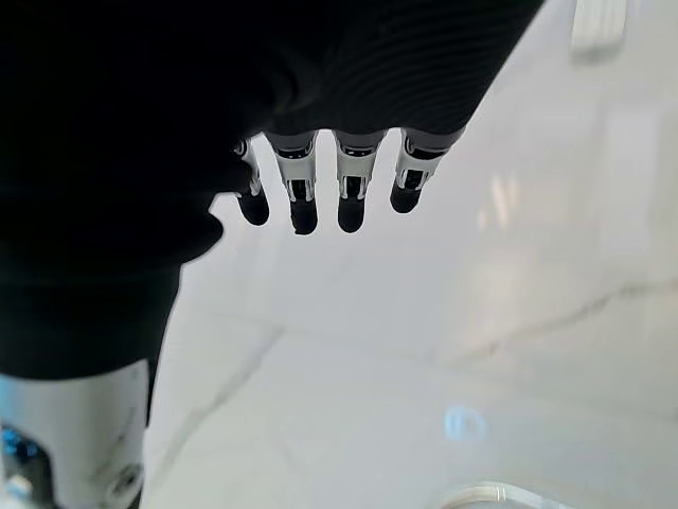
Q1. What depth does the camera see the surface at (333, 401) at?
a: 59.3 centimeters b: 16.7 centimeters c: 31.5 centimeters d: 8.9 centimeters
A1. a

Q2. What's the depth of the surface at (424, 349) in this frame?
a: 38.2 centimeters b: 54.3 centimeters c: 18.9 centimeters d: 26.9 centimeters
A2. b

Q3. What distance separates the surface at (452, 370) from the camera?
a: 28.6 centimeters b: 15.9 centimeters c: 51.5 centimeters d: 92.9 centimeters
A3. c

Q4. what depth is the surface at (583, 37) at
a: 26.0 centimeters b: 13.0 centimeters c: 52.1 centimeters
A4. c

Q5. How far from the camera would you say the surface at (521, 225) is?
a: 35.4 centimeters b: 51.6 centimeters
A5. b

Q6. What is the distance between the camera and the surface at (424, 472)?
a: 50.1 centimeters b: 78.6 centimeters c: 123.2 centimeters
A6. a

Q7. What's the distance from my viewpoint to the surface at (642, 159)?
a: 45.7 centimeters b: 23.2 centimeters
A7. a

